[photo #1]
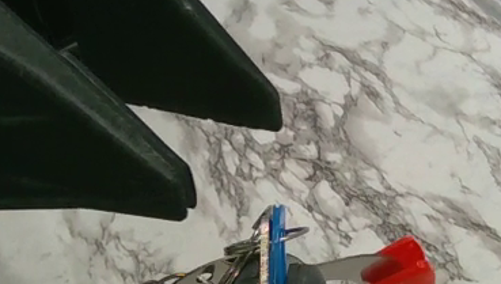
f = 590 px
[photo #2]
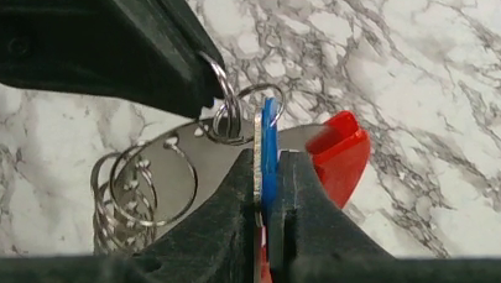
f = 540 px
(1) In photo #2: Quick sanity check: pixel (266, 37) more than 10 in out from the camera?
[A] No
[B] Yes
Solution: [B] Yes
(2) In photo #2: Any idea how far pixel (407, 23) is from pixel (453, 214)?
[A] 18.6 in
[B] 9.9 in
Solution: [B] 9.9 in
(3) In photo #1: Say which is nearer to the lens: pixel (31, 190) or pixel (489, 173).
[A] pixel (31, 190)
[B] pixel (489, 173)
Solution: [A] pixel (31, 190)
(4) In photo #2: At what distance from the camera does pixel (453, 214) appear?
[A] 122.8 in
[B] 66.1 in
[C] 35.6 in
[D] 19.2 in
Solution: [D] 19.2 in
